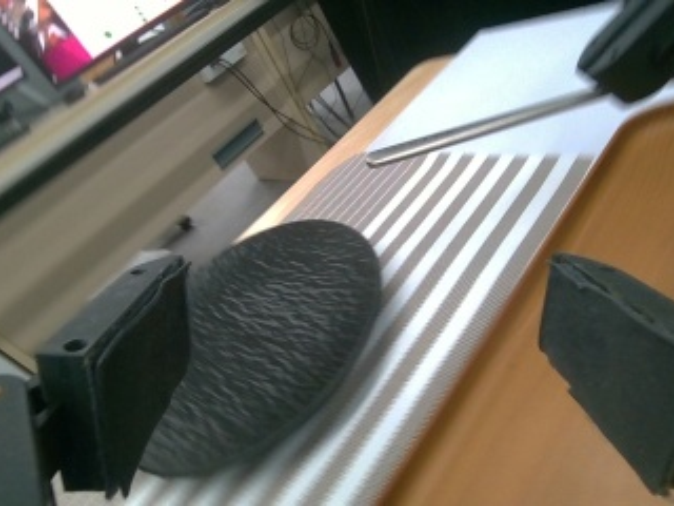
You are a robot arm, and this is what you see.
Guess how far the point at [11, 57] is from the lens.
Approximately 133.7 centimeters
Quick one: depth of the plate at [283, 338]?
Approximately 29.9 centimeters
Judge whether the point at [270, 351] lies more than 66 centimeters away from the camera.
No
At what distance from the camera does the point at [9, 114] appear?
Approximately 153.9 centimeters
